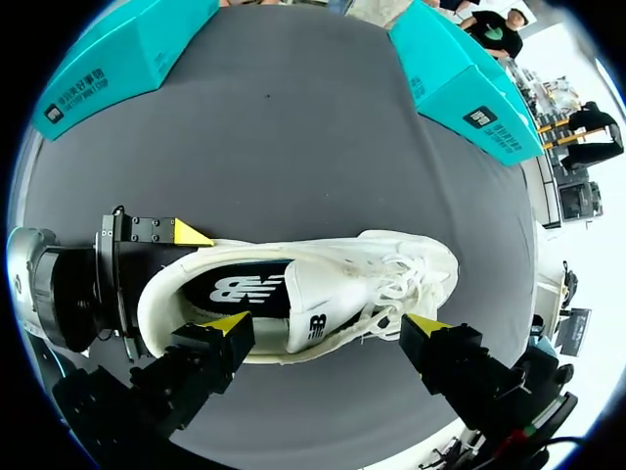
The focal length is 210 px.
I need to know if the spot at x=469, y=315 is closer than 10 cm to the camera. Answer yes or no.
No.
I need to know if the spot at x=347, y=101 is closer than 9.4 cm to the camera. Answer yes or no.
No.
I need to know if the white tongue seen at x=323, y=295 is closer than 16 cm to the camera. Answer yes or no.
Yes.
